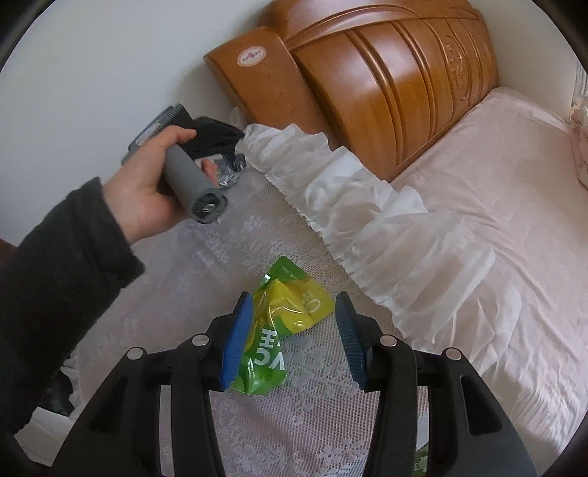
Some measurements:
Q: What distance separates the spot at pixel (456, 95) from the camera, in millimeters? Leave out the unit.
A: 511
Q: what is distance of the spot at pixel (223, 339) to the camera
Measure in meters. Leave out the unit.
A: 0.078
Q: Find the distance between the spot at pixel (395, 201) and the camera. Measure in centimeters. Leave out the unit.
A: 17.8
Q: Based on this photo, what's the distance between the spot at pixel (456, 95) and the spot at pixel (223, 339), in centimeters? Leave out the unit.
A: 92.2
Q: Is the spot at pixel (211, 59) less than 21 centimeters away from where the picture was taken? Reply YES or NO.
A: NO.
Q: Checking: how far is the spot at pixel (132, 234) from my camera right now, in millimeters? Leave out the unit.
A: 130
